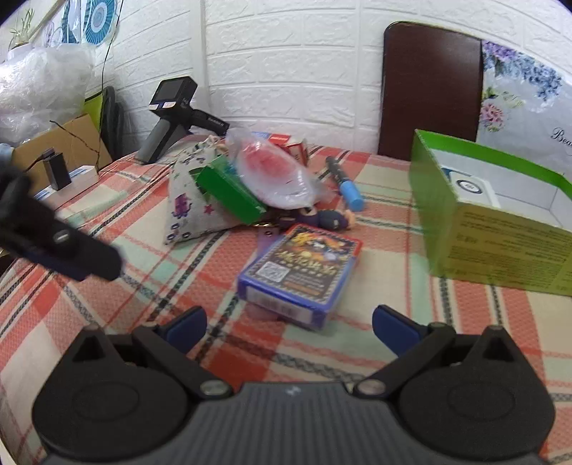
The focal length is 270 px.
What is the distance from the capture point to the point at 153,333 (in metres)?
0.077

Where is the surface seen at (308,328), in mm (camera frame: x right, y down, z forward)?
(11, 52, 161)

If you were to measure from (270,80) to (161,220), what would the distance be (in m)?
0.373

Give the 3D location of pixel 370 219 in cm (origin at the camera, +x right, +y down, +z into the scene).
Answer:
(7.9, -2.5, 25.2)

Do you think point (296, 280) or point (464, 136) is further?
point (464, 136)

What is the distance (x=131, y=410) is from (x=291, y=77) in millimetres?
533

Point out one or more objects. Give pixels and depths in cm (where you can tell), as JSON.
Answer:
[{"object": "green box", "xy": [500, 247], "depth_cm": 16.5}, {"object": "bench", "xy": [375, 343]}, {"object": "card box", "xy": [300, 273], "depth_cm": 16.5}, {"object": "small box", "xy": [228, 195], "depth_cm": 21.2}]

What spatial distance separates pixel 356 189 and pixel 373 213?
3.4cm

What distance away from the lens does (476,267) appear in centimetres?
17.7

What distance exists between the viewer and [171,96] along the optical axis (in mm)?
416

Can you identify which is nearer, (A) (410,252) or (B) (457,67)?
(A) (410,252)

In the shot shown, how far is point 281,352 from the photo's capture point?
14.8 centimetres

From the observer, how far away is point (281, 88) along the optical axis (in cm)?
45.5

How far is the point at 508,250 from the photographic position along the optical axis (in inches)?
6.44

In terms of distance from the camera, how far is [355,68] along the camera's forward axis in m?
0.382

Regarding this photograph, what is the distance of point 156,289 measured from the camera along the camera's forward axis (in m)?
0.185

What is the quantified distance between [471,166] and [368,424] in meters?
0.374

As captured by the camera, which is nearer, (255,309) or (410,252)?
(255,309)
